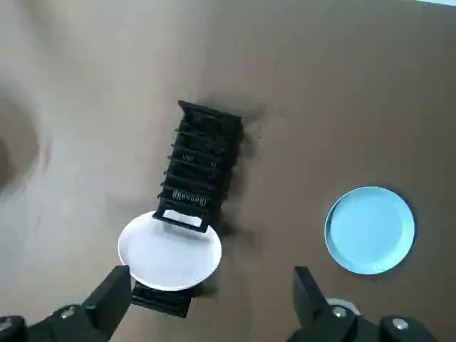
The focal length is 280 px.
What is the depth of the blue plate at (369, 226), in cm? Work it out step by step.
Physical span ≈ 18.3 cm
Edge pixels: (325, 230), (415, 230)
Span in pixels = 415 - 325 = 90 px
Depth = focal length * physical span / span in pixels = 280 * 18.3 / 90 = 56.9 cm
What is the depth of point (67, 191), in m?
0.592
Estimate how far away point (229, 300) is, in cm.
59.9
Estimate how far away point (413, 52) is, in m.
0.552
